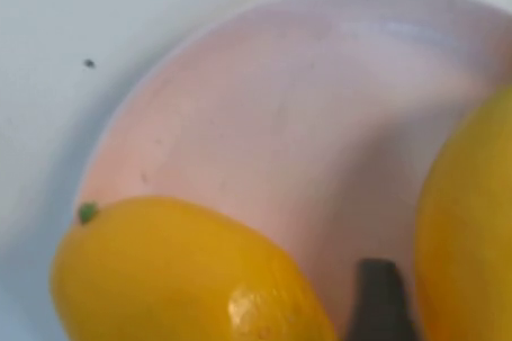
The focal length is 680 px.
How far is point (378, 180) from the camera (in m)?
0.215
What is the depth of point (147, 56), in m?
0.219
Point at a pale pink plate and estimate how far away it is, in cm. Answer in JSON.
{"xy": [301, 118], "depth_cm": 21.3}
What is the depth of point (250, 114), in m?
0.214
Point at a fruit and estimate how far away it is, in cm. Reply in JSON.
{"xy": [198, 329], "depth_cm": 16.9}
